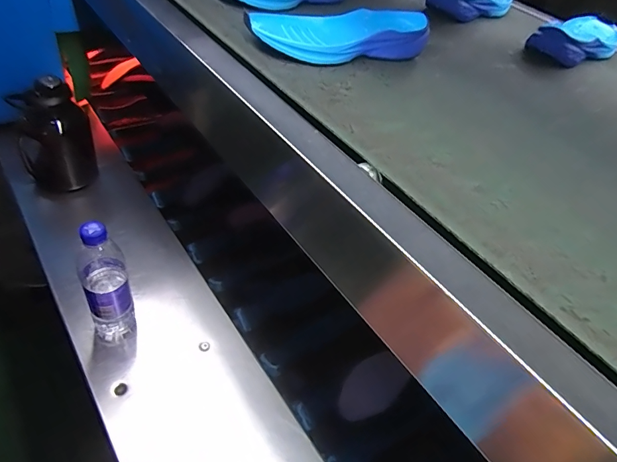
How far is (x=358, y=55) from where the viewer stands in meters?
0.522

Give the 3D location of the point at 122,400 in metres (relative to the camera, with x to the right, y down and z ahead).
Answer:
(-0.276, 0.250, 0.573)

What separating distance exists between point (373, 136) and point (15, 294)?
1.907 metres

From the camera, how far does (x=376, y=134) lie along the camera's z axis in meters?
0.413

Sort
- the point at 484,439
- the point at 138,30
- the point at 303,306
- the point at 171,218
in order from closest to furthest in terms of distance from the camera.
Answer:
1. the point at 484,439
2. the point at 138,30
3. the point at 303,306
4. the point at 171,218

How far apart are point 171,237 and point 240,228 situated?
0.141 m

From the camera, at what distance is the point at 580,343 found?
0.288 meters

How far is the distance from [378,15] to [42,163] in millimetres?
699

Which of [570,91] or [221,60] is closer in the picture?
[221,60]

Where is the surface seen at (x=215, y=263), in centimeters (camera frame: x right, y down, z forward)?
(-19.7, 6.7, 82.4)

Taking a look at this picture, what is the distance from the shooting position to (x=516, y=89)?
57.6 centimetres

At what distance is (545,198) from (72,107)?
759 millimetres

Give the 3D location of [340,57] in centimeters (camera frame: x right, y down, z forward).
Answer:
(3.8, -21.8, 50.6)

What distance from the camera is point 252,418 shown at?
0.599 metres

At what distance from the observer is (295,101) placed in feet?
1.394

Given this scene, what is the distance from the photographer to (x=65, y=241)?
0.747 m

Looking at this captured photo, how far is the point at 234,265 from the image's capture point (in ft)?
2.687

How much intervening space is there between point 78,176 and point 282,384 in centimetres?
59.1

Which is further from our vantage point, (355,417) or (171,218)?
(171,218)

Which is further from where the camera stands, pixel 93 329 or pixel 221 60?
pixel 93 329

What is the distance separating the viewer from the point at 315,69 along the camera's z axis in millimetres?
491

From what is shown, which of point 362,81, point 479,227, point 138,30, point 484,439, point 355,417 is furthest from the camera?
point 355,417

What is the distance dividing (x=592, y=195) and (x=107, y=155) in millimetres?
1002
